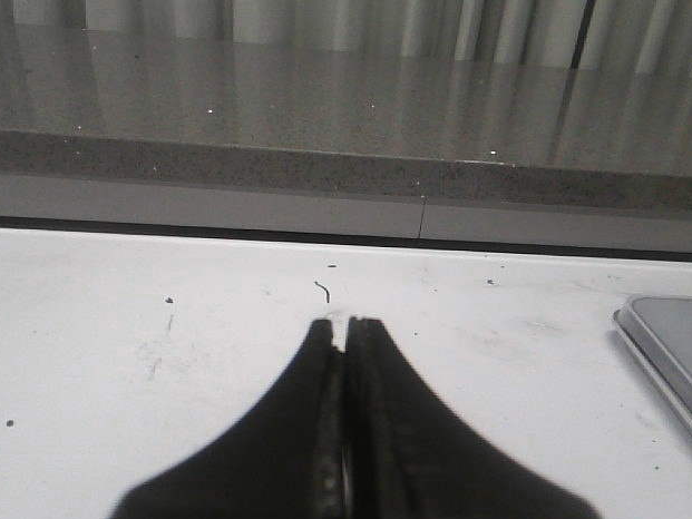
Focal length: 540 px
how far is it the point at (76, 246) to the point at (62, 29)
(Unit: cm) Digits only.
75
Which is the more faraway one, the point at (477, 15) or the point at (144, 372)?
point at (477, 15)
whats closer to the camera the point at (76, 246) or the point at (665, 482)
point at (665, 482)
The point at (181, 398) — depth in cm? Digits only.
35
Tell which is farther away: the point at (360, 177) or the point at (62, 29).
point at (62, 29)
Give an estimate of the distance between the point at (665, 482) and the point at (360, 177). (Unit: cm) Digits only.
33
